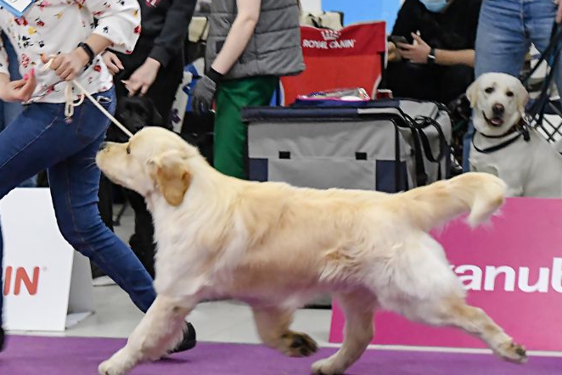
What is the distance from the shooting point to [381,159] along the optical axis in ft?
30.9

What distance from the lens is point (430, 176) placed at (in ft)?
32.9

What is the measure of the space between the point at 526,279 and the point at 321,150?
166 cm

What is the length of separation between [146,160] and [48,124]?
0.34 m

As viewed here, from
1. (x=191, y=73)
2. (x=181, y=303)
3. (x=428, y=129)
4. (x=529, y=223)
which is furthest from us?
(x=191, y=73)

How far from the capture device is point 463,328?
6838 mm

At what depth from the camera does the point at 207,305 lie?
9539 millimetres

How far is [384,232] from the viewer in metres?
6.79

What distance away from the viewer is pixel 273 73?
9.52 meters

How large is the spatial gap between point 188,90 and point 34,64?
650 cm

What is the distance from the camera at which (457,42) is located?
12964 millimetres

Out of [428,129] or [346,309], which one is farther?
[428,129]

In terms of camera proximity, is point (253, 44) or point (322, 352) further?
point (253, 44)

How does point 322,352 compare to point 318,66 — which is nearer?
point 322,352

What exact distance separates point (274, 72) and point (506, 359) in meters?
2.86

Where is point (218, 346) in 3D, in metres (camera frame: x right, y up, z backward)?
(-0.21, -0.53, -8.09)

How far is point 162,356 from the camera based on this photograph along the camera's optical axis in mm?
7379

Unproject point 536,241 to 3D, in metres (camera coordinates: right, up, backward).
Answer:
(0.84, -0.18, -8.12)

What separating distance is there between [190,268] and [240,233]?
17cm

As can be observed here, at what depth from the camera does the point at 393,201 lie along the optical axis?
693 cm

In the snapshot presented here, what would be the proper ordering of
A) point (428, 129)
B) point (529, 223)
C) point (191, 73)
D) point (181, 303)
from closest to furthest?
point (181, 303)
point (529, 223)
point (428, 129)
point (191, 73)

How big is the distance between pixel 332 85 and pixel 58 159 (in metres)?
6.68

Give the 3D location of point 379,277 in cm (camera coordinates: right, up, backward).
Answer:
(27, -25, -679)
